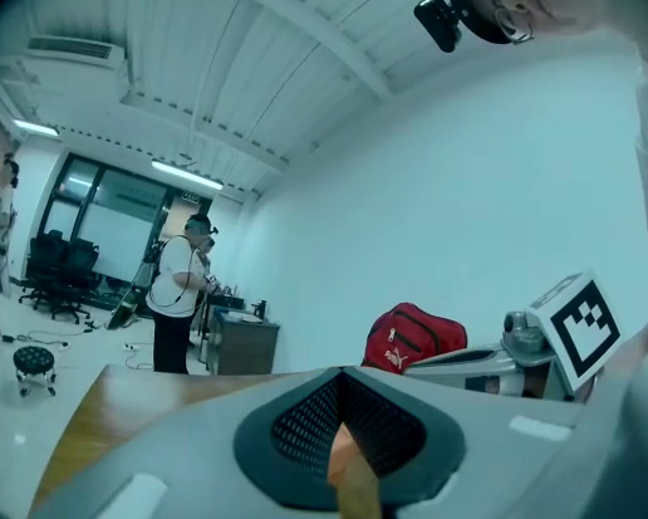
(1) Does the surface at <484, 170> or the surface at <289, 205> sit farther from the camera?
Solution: the surface at <289, 205>
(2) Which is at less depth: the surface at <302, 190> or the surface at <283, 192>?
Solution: the surface at <302, 190>
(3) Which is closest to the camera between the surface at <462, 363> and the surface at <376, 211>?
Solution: the surface at <462, 363>
